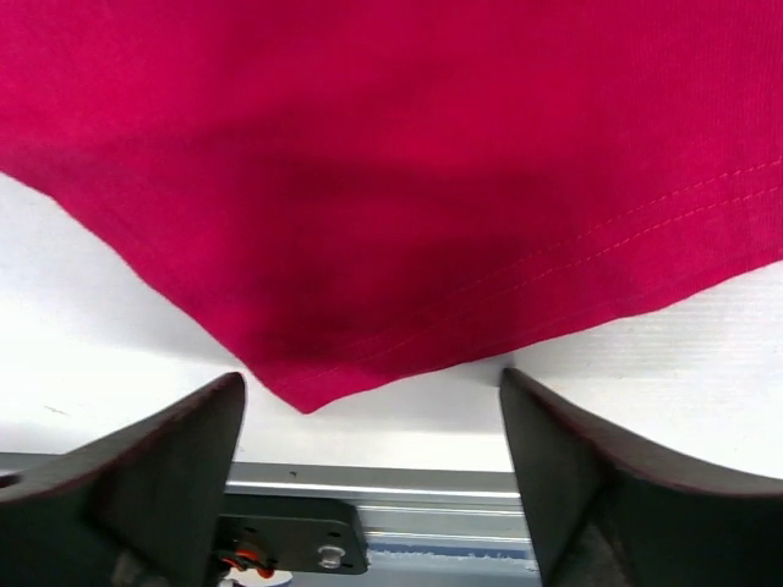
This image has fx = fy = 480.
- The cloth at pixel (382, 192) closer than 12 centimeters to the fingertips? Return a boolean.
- true
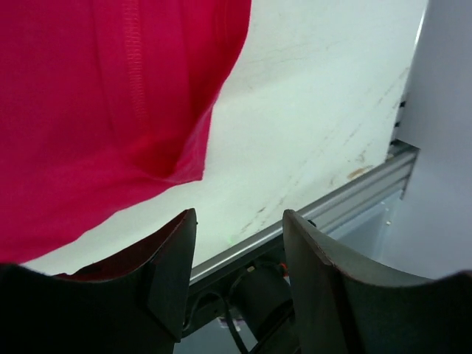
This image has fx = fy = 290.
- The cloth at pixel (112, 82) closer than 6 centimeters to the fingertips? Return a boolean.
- false
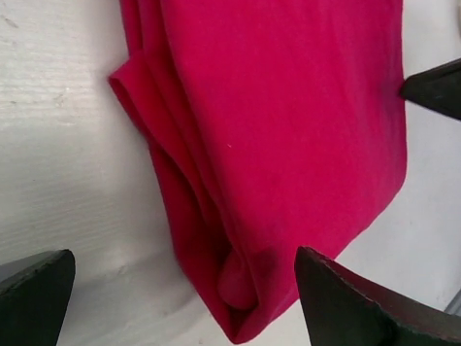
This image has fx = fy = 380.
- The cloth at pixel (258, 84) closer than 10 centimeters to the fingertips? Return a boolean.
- true
